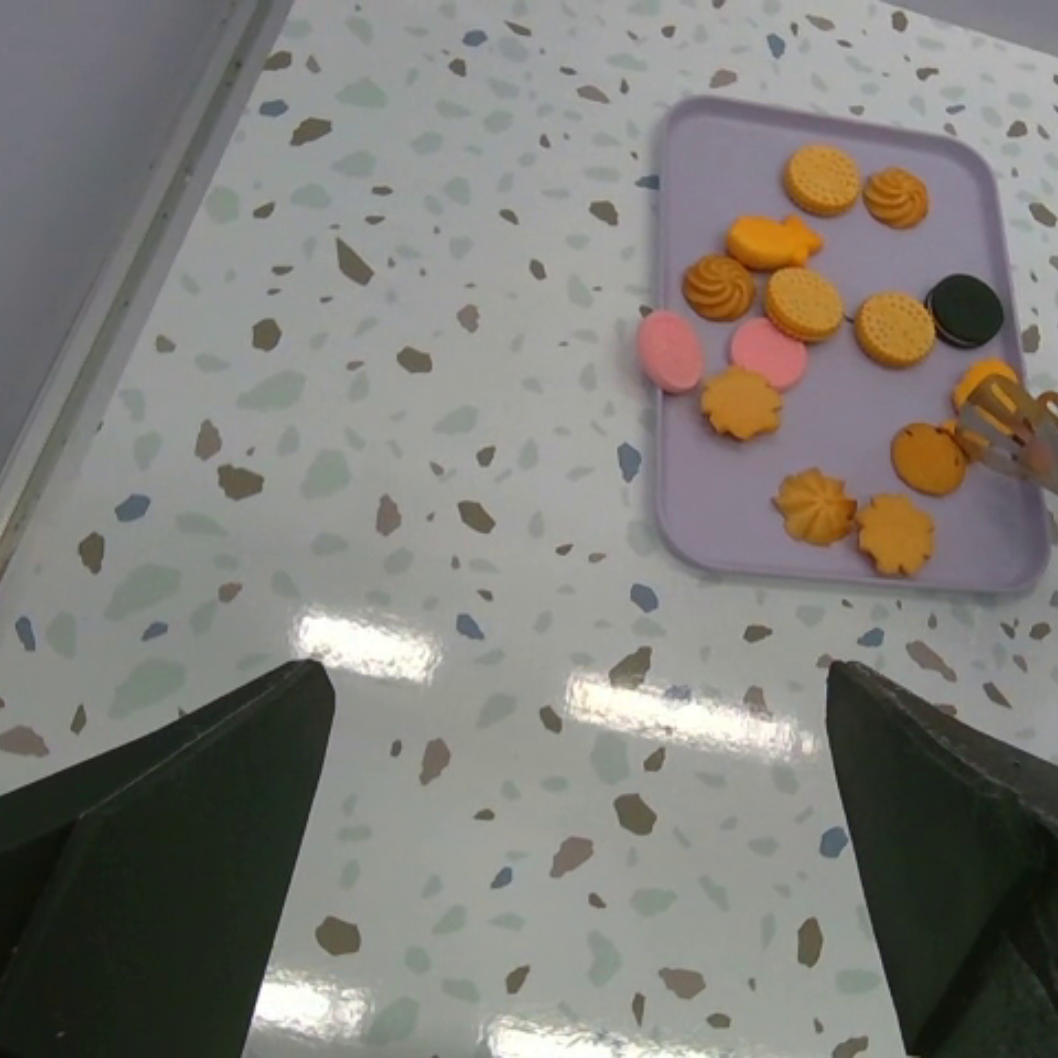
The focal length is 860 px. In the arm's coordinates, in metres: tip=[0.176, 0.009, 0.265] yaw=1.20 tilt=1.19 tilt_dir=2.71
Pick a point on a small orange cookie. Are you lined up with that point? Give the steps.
Small orange cookie: at (743, 402)
Spot straight below the gripper: (508, 781)
Gap right in the image ≈ 0.115 m
Gap up in the image ≈ 0.193 m
Image right, in the arm's axes = (cos(yaw), sin(yaw)) = (cos(1.20), sin(1.20)) = (0.362, 0.932)
Image up, in the arm's axes = (-sin(yaw), cos(yaw)) = (-0.932, 0.362)
Move = gap right × image right + gap up × image up = 0.115 × (0.362, 0.932) + 0.193 × (-0.932, 0.362) = (-0.138, 0.177) m
Target = tip + move = (0.176, 0.009) + (-0.138, 0.177) = (0.038, 0.186) m
Distance to move = √((-0.138)² + 0.177²) = 0.224 m
Lined up (within 0.02 m)? 0.224 ≥ 0.02, so no
